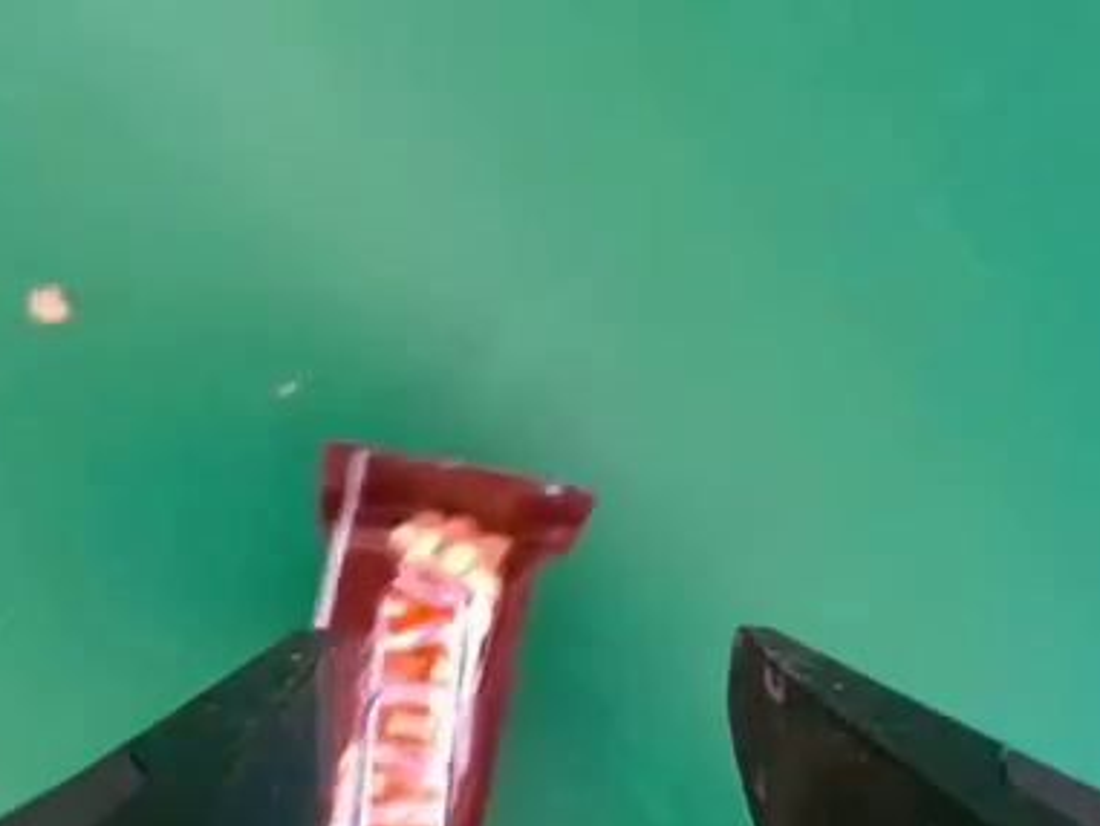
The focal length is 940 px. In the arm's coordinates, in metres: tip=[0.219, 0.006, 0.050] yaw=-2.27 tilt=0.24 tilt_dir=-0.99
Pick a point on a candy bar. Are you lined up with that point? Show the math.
Candy bar: pixel (411, 720)
Spot straight below the gripper: (501, 605)
Gap right in the picture: about -0.014 m
Gap up in the picture: about -0.018 m
Picture right, in the arm's axes = (cos(yaw), sin(yaw)) = (cos(-2.27), sin(-2.27)) = (-0.644, -0.765)
Picture up, in the arm's axes = (-sin(yaw), cos(yaw)) = (0.765, -0.644)
Move = gap right * picture right + gap up * picture up = -0.014 * (-0.644, -0.765) + (-0.018) * (0.765, -0.644) = (-0.005, 0.022) m
Goal = tip + move = (0.219, 0.006) + (-0.005, 0.022) = (0.214, 0.028) m
Length of the move = sqrt((-0.005)^2 + 0.022^2) = 0.023 m
Lined up (within 0.02 m)? 0.023 >= 0.02, so no
